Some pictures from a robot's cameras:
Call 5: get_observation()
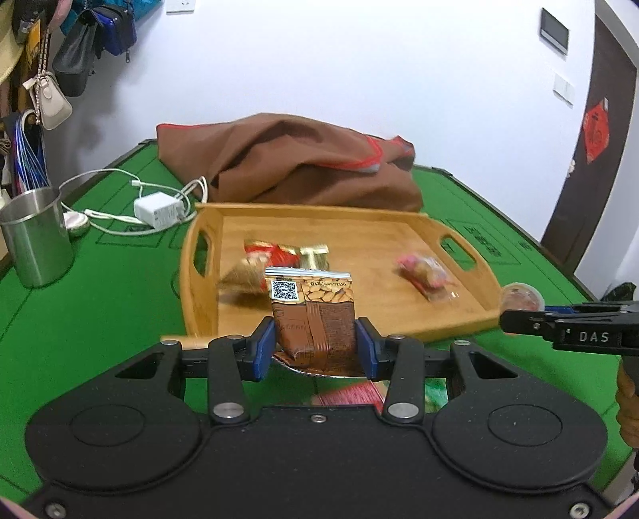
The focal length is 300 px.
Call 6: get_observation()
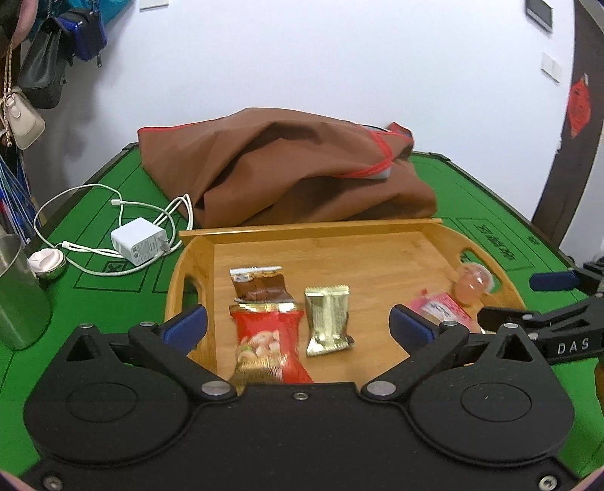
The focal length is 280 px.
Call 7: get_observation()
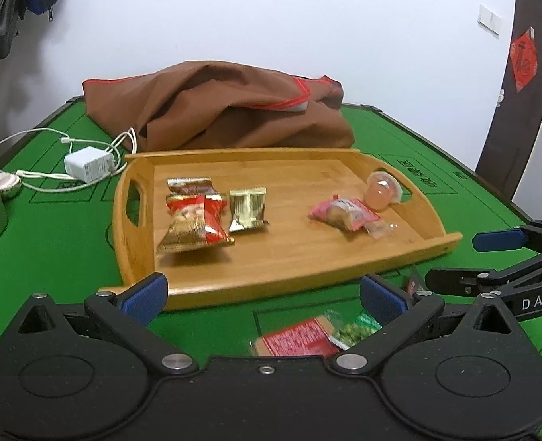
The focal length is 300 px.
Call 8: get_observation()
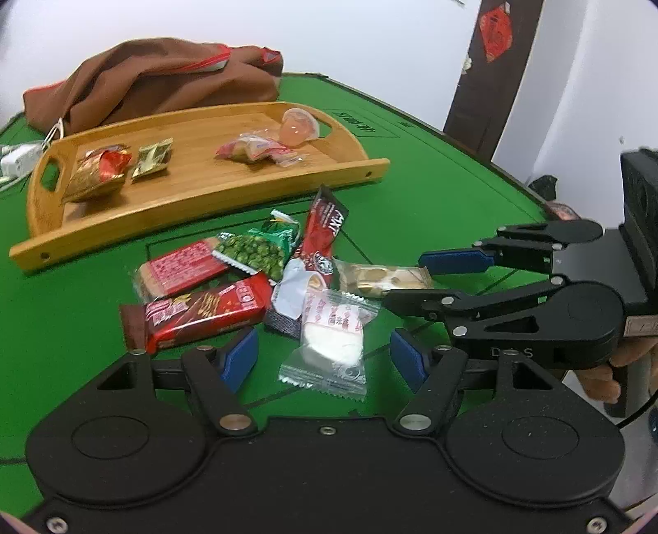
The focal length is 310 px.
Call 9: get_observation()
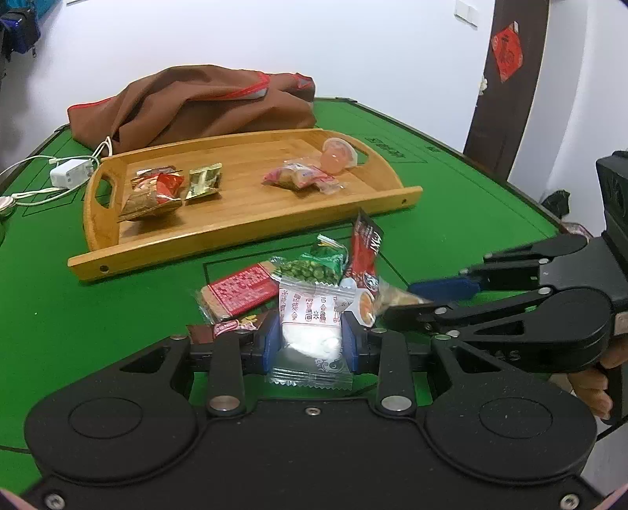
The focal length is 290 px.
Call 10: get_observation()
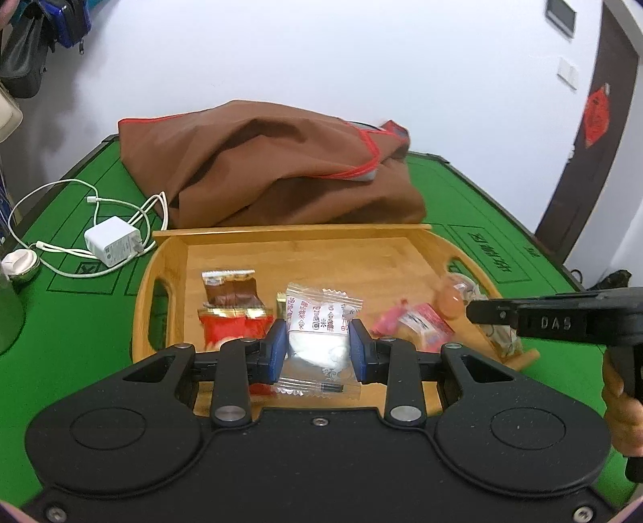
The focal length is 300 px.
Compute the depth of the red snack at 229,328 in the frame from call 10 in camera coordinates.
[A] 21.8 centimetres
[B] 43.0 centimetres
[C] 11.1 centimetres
[A]
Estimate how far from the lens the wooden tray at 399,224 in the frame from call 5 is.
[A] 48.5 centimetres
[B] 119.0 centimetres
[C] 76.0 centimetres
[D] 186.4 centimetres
[A]
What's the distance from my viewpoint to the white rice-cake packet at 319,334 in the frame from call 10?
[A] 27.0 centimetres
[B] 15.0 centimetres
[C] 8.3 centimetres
[B]
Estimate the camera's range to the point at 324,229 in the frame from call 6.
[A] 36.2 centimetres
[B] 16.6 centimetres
[A]
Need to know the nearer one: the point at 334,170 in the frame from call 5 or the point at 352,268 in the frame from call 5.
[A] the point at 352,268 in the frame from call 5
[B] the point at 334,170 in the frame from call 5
[A]
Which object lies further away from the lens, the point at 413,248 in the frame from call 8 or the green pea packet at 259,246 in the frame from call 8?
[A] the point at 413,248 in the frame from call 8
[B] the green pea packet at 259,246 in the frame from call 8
[A]
